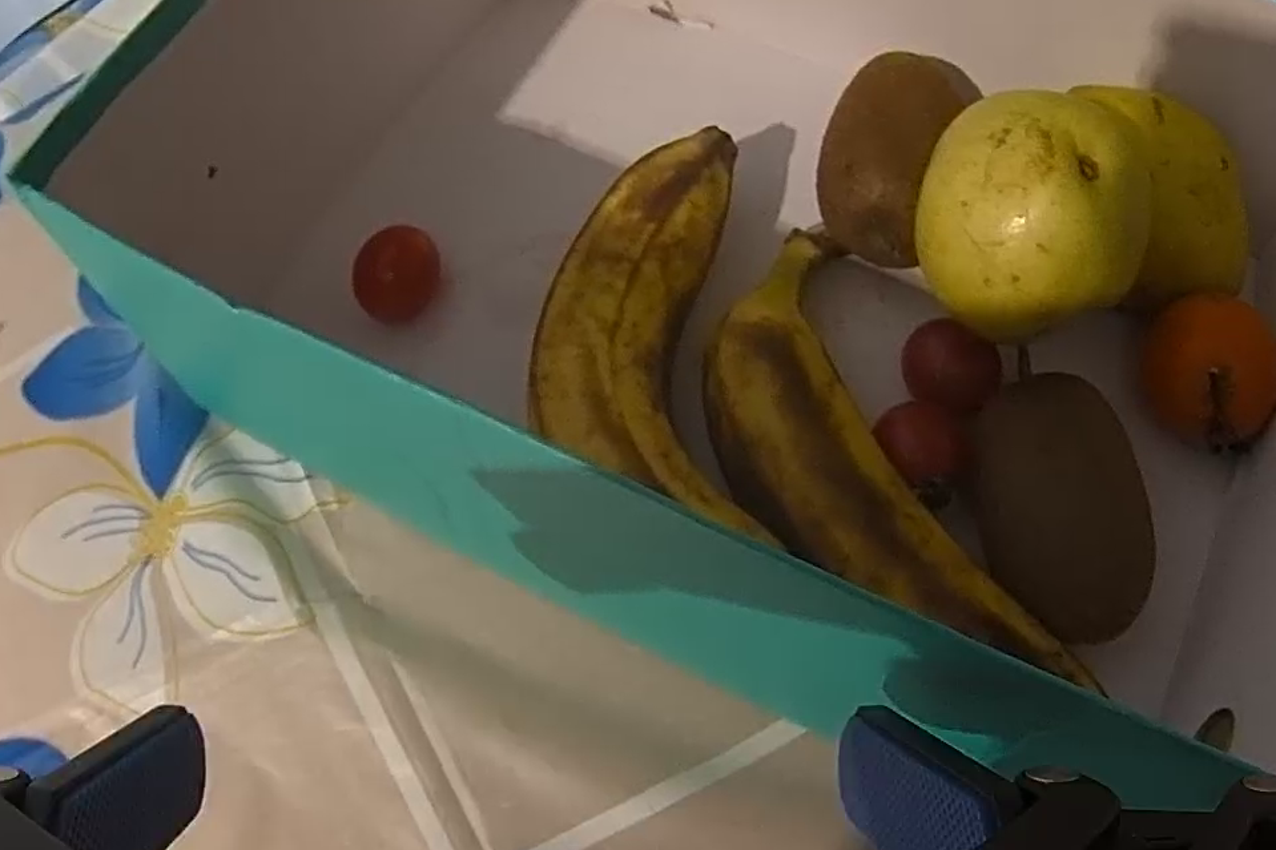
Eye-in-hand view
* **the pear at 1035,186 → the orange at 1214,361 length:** 8 cm.
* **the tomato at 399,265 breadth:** 3 cm.
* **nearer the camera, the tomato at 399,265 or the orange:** The orange.
